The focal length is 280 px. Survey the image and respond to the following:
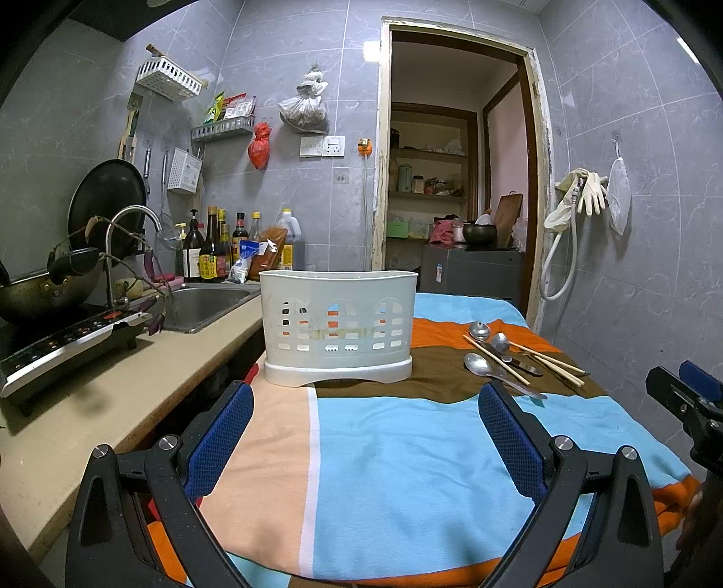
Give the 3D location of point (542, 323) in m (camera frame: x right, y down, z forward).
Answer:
(0.796, 0.081, 1.049)

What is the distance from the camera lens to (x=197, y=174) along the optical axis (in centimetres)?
84.1

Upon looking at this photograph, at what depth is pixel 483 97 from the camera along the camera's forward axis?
1.688 meters

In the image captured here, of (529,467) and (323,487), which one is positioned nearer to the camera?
(529,467)

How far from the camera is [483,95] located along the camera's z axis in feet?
5.495

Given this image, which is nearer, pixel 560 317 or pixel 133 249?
pixel 133 249

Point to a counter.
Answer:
[113, 397]

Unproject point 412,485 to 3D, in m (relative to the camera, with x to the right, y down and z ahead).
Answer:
(0.035, 0.129, 0.167)

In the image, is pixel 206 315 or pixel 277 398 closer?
pixel 277 398

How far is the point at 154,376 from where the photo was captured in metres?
0.277

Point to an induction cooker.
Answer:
(68,348)

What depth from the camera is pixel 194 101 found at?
2.446 ft

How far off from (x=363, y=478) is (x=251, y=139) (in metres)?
1.188

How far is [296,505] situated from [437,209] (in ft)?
7.841

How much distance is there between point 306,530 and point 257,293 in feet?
2.231

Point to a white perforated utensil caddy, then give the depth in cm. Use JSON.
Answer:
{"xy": [337, 326], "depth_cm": 30.2}

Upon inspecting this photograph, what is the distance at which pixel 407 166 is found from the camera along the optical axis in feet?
6.999

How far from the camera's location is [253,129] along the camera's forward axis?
87.9 centimetres

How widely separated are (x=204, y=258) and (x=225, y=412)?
0.906m

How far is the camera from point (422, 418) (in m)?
0.252
